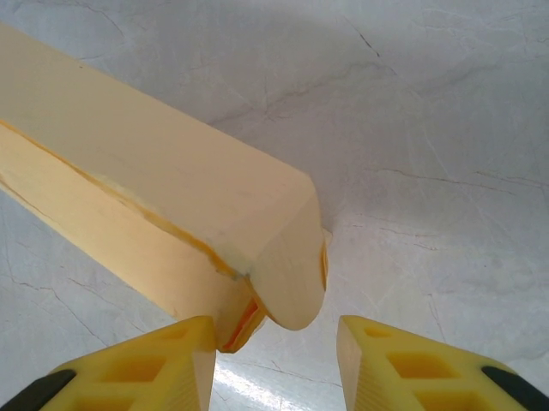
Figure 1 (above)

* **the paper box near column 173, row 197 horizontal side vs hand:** Left.
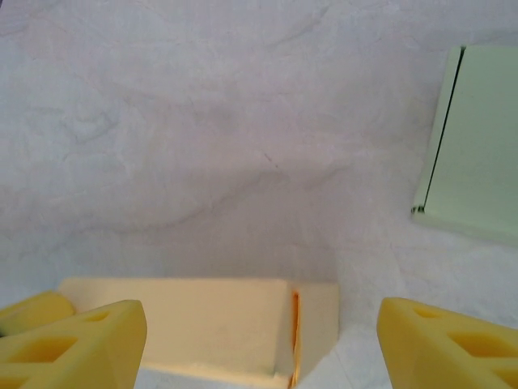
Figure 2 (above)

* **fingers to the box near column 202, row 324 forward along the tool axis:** 38 mm.
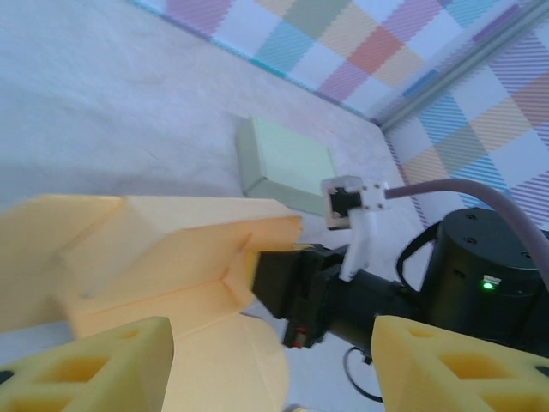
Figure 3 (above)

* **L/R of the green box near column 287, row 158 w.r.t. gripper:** Right.
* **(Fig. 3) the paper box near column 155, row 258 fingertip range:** 161 mm.
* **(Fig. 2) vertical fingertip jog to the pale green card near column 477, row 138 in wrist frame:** Up 24 mm.
